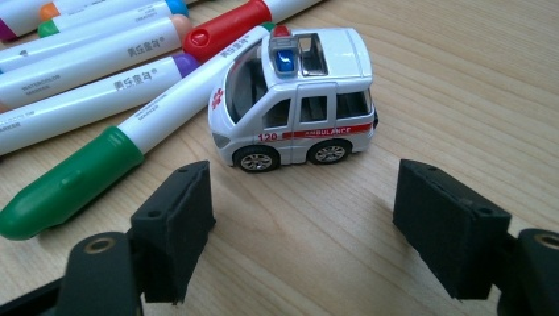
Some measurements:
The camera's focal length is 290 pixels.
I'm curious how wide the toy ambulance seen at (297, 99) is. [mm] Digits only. 58
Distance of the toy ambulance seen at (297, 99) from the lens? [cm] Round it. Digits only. 9
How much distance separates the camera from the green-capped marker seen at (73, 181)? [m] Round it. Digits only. 0.10
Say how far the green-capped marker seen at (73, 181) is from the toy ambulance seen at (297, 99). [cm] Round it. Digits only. 8
